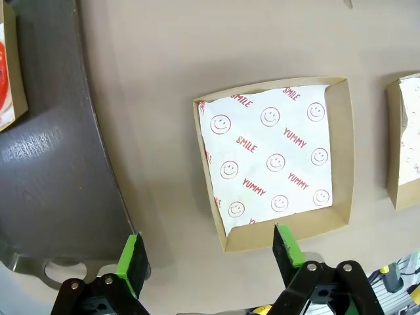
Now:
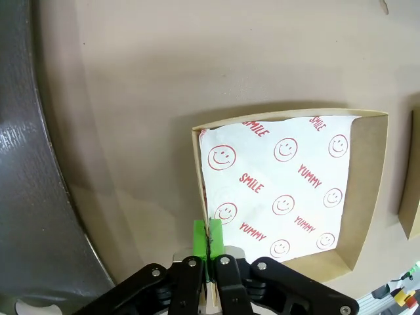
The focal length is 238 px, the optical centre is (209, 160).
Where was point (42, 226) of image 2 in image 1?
[81, 186]
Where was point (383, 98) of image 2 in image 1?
[352, 79]
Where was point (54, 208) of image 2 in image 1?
[92, 170]
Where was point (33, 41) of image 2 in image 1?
[79, 49]
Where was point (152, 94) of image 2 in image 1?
[165, 84]
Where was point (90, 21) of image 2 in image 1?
[121, 36]
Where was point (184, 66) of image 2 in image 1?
[186, 64]
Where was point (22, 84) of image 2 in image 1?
[72, 79]
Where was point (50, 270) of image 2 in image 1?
[83, 226]
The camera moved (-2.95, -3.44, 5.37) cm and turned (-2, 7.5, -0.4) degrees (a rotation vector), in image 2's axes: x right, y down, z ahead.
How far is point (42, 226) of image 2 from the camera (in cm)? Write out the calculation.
In image 1: (81, 186)
Lens distortion: too large to triangulate
Depth ≈ 15.4 cm
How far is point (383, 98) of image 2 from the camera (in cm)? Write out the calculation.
In image 1: (352, 79)
Lens distortion: too large to triangulate
Depth ≈ 15.4 cm
